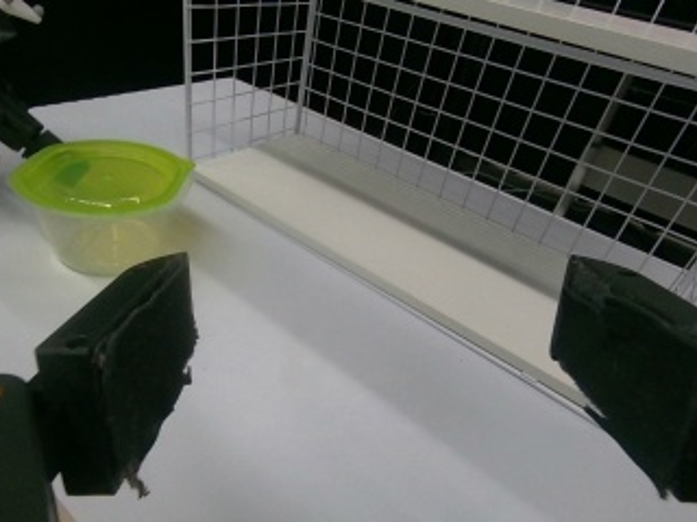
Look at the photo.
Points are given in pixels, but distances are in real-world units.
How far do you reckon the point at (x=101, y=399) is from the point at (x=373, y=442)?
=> Approximately 210 millimetres
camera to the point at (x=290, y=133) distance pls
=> Approximately 572 millimetres
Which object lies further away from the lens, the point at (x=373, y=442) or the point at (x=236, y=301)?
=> The point at (x=236, y=301)
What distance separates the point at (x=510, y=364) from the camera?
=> Approximately 311 millimetres
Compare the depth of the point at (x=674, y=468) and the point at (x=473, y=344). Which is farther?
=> The point at (x=473, y=344)
